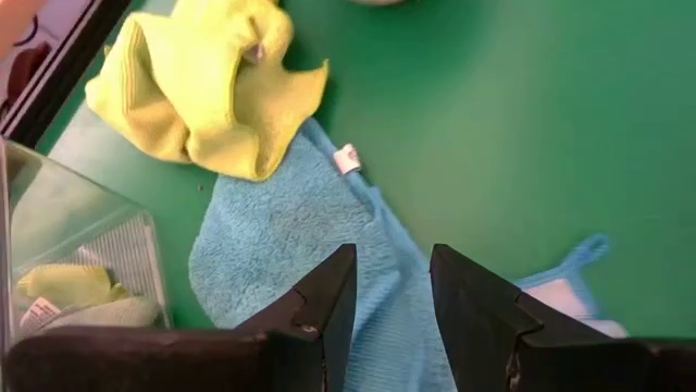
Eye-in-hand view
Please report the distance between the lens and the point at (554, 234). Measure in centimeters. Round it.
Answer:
Around 18 cm.
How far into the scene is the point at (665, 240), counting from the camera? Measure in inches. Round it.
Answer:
Around 7 in.
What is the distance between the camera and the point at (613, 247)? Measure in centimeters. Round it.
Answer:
Around 17 cm.
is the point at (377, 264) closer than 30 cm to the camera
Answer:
Yes.
